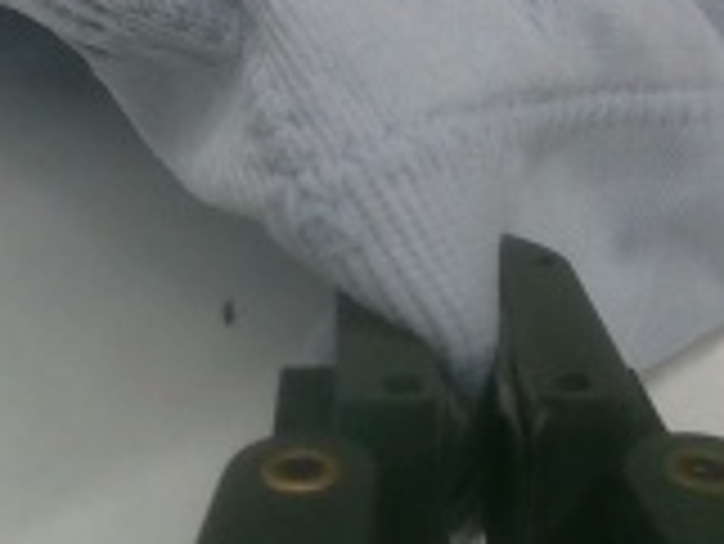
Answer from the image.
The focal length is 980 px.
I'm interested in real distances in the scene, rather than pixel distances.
Between pixel (x=128, y=379) and pixel (x=433, y=218), what's the distance? 8.4 cm.
Depth estimate for pixel (x=474, y=47), please. 12.8 cm.
is pixel (x=128, y=379) further away than 40 cm from cam Nope.
